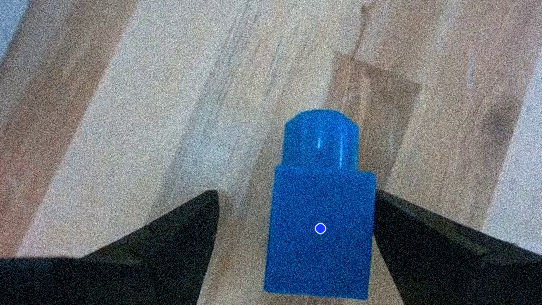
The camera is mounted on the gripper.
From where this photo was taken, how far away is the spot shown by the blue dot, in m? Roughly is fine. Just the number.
0.08
